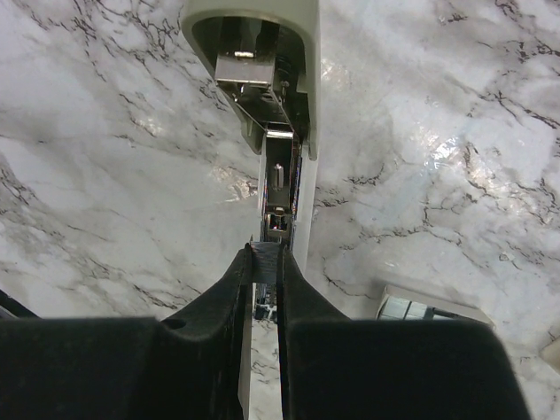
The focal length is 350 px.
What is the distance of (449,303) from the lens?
187mm

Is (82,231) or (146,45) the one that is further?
(82,231)

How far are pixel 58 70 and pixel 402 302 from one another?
226 millimetres

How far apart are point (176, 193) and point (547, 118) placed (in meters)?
0.191

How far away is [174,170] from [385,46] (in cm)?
12.7

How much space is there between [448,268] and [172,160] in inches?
6.38

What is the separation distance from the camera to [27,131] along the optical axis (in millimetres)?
203

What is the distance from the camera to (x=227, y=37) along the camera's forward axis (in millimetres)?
84

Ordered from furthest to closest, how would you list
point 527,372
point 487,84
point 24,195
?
point 24,195 > point 527,372 > point 487,84

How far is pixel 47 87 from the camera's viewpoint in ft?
0.638

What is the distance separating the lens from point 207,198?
19.7cm

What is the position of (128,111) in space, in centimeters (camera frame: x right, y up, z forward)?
(-8.3, 5.4, 19.1)

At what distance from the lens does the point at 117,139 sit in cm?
19.6

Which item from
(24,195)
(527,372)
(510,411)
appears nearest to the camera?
(510,411)

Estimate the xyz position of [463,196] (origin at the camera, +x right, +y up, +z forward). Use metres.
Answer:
(0.094, 0.007, 0.176)

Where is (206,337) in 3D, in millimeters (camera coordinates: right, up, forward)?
(-13, -22, 60)

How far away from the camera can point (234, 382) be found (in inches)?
3.21

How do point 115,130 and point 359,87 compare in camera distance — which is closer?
point 359,87

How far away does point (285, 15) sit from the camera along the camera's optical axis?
75 mm

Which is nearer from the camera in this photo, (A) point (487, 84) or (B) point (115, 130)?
(A) point (487, 84)

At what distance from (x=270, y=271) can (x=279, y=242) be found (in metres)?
0.017

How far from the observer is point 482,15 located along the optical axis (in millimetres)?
155

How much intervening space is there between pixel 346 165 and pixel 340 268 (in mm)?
57
